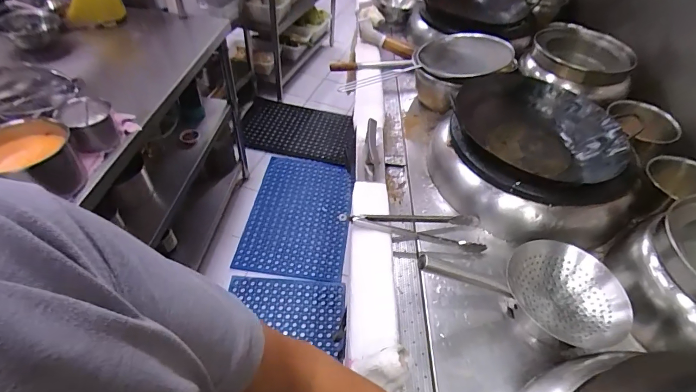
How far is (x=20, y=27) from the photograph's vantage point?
1236 mm

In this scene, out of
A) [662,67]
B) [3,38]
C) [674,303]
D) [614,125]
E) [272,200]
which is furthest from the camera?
[272,200]

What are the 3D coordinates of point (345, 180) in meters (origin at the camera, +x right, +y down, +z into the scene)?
(-0.016, -0.093, 2.159)

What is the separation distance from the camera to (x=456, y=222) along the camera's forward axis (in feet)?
3.081

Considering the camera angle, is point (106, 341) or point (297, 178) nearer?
point (106, 341)

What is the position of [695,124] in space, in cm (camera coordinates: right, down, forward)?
(122.5, -25.3, 128.7)

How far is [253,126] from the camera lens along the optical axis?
2.524 meters

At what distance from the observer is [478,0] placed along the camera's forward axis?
164.7 cm

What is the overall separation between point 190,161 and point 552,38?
1.470 metres

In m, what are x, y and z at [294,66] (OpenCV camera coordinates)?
(-0.391, -0.950, 2.724)

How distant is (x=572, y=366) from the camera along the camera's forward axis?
662 millimetres

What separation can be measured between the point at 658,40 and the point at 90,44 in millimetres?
2010

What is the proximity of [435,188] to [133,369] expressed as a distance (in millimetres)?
920

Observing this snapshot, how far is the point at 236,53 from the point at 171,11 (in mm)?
1148

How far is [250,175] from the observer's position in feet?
7.213

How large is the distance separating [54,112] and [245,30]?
5.931 ft

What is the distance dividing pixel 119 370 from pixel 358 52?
153.4 cm

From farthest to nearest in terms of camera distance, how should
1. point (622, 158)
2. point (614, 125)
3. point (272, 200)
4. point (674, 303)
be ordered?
point (272, 200), point (614, 125), point (622, 158), point (674, 303)

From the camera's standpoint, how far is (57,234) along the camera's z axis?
0.199m

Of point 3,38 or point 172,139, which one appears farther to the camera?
point 172,139

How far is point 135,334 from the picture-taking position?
209 millimetres

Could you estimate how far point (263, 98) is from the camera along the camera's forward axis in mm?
2814

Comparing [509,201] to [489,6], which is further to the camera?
[489,6]
